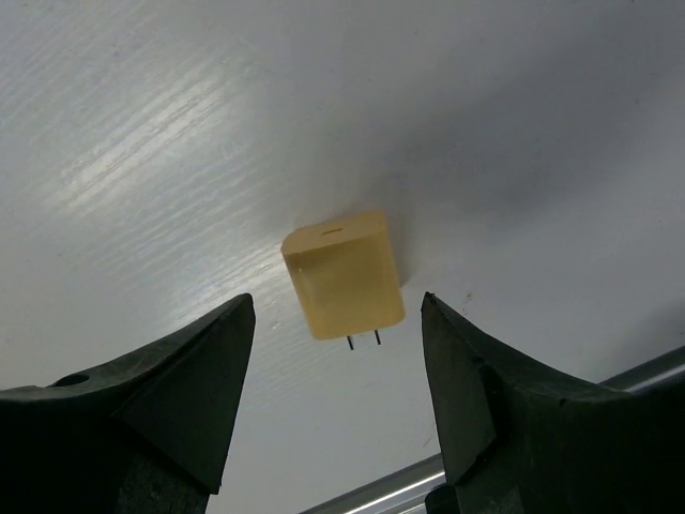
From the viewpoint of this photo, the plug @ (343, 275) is one hundred sixty-two millimetres away.
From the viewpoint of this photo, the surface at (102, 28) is one hundred fifty-four millimetres away.
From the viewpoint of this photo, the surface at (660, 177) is one hundred seventy-four millimetres away.
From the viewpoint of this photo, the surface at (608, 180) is one hundred seventy-four millimetres away.
